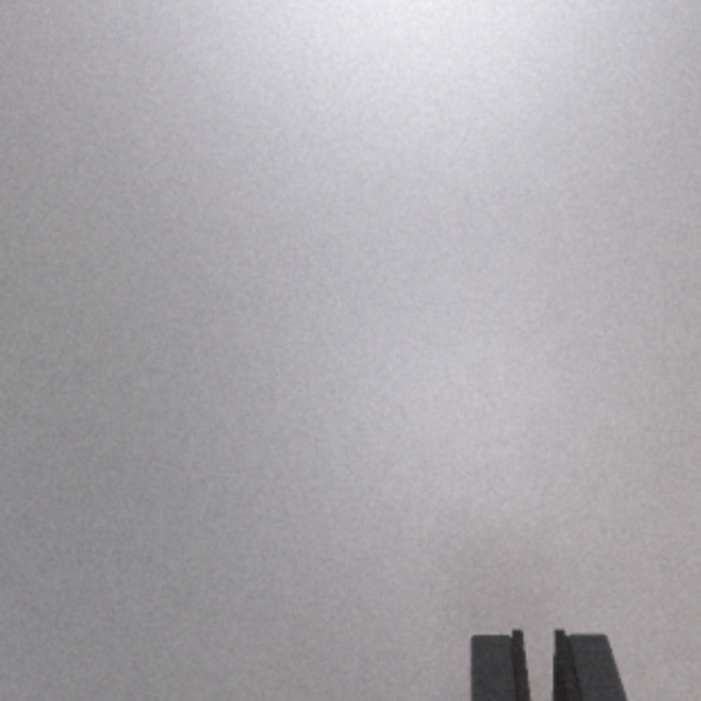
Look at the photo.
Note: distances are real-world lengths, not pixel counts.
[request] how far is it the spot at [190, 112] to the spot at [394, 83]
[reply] Around 2.1 in.
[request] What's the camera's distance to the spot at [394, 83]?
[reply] 6.7 in or so.
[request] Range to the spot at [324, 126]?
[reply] I'd say 6.9 in.
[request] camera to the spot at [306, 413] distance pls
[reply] Somewhere near 7.5 in.
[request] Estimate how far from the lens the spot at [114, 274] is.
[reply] 7.5 in from the camera.
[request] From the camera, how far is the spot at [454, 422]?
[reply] That's 7.2 in.
